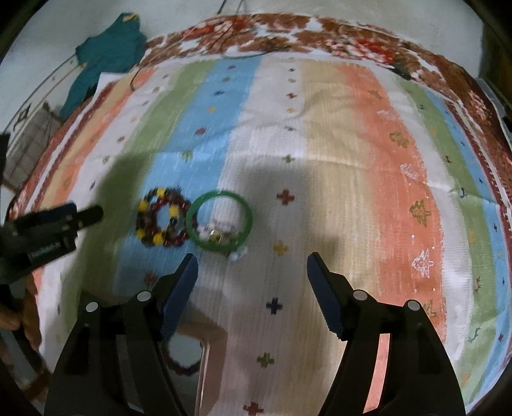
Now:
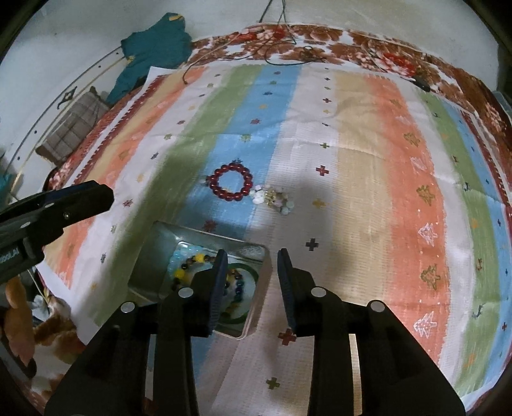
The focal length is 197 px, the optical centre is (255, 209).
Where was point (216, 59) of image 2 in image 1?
[168, 58]
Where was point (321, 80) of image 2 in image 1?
[284, 72]
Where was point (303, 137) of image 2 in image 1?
[260, 149]
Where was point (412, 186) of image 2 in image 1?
[404, 203]
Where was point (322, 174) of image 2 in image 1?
[285, 203]
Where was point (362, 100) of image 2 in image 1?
[335, 93]
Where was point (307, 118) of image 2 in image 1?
[265, 121]
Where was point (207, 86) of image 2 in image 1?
[153, 90]
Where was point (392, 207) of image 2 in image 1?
[380, 239]
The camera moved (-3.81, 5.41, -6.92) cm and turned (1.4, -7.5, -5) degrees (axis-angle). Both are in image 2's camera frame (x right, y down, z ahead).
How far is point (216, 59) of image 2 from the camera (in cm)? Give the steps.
In image 1: (168, 58)
Lens distortion: too large to triangulate
Estimated depth ≈ 60.7 cm
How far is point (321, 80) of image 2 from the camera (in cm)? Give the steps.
In image 1: (284, 72)
Lens distortion: too large to triangulate
Estimated depth ≈ 42.7 cm
